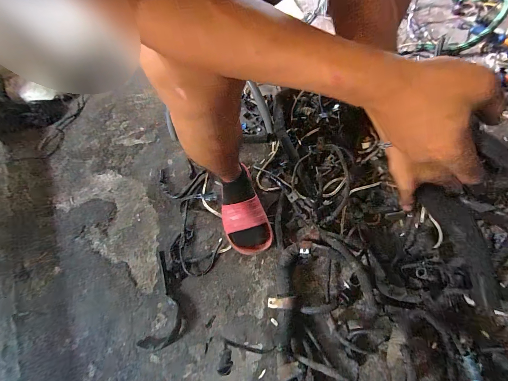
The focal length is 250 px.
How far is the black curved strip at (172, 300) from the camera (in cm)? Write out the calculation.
Opposite edges: (163, 251), (140, 348)
True span ≈ 22.6 cm
Span in pixels = √((163 - 140)² + (348 - 251)²) = 100 px
Distance from the camera = focal length · true span / span in pixels = 250 · 22.6 / 100 = 56.5 cm
